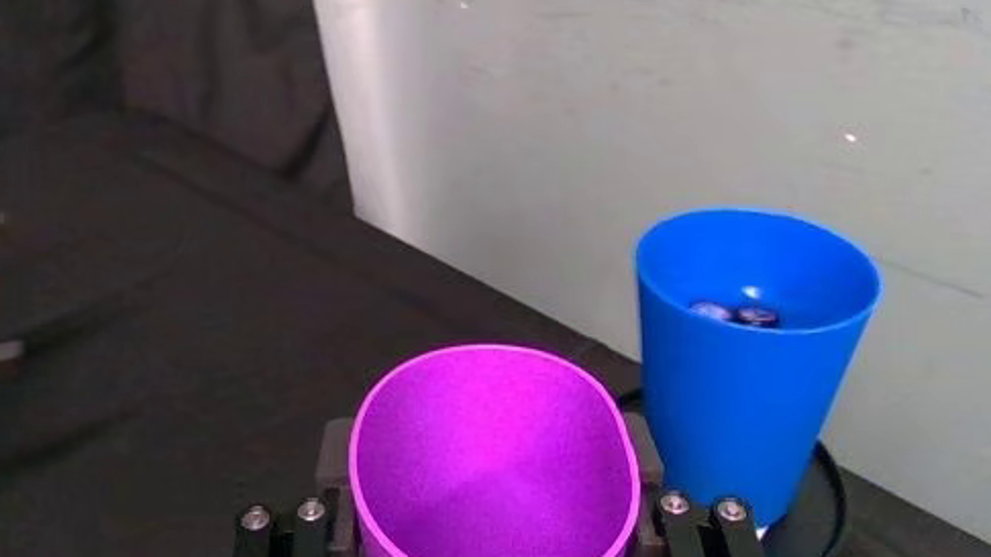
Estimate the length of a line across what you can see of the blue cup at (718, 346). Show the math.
Actual span ~ 5.2 cm
Edges: (640, 313), (833, 395)
Span in the image = sqrt((833 - 640)**2 + (395 - 313)**2) = 210 px
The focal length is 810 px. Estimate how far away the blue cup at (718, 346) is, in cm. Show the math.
Depth = focal length * actual span / span in the image = 810 * 5.2 / 210 = 20.1 cm
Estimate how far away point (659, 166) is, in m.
0.726
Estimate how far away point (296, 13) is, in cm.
87.3
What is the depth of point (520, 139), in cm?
85.2
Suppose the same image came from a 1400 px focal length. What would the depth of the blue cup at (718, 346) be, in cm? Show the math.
Depth = focal length * actual span / span in the image = 1400 * 5.2 / 210 = 34.7 cm
